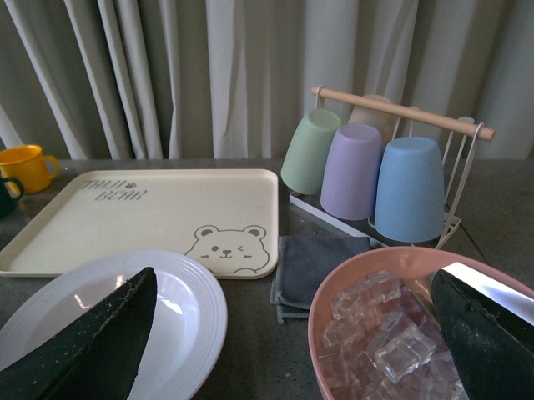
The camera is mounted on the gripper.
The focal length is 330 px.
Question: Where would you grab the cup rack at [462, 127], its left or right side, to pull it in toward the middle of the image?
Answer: left

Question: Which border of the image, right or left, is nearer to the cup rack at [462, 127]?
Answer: right

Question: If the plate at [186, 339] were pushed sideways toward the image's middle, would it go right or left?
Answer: right

